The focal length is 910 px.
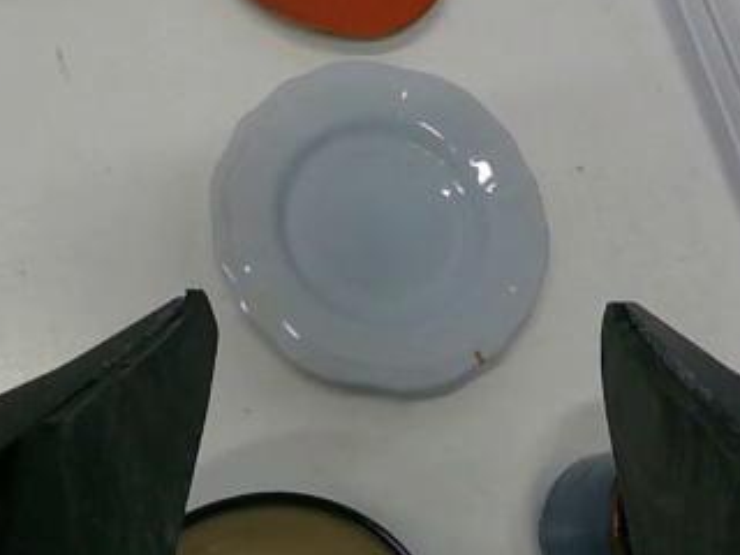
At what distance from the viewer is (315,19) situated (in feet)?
1.360

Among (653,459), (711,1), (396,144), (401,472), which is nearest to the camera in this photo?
(653,459)

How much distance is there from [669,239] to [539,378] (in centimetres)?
10.5

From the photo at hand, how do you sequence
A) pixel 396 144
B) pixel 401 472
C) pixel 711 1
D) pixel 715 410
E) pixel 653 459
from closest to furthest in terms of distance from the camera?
pixel 715 410 → pixel 653 459 → pixel 401 472 → pixel 396 144 → pixel 711 1

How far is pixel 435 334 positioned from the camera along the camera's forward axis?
388 millimetres

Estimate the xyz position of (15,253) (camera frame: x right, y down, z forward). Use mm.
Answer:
(-139, -10, 367)

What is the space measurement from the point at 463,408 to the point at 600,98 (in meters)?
0.181

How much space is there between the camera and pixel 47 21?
15.62 inches

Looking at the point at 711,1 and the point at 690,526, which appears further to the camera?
the point at 711,1

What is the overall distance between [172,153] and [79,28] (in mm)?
70

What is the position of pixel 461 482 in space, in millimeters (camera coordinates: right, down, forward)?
(39, 85, 386)

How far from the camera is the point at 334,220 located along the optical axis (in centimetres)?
39.8

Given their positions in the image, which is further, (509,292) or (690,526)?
(509,292)

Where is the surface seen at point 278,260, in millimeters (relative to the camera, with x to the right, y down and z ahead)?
(-37, -8, 382)

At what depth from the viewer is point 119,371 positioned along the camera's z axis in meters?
0.113

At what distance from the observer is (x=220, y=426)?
0.368 metres

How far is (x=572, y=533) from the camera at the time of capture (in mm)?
355

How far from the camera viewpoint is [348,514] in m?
0.313

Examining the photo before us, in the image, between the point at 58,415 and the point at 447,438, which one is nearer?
the point at 58,415

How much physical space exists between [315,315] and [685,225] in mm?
201

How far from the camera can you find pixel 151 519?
0.124 meters

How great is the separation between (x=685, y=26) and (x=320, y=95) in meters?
0.225

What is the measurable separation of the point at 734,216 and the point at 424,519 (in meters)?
0.228
